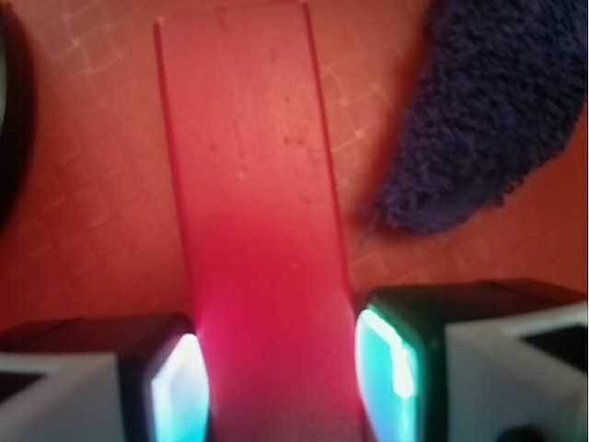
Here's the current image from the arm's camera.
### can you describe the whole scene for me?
a long, flat-faced red object runs down the middle of an orange-red surface with a faint crisscross pattern, and its lower end is between the gripper's two fingers. a fuzzy dark blue cloth lies at the upper right, and the curved edge of something dark shows at the left. the gripper's fingertips have a bright bluish-green shine.

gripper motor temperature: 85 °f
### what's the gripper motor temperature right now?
85 °f

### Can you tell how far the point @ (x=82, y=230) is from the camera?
6.5 cm

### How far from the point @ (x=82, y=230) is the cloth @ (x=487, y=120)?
8.5 cm

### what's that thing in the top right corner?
a fuzzy dark blue cloth

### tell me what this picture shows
a long red rectangular object sits between two gripper fingers on an orange-red surface, with a dark blue fuzzy cloth nearby.

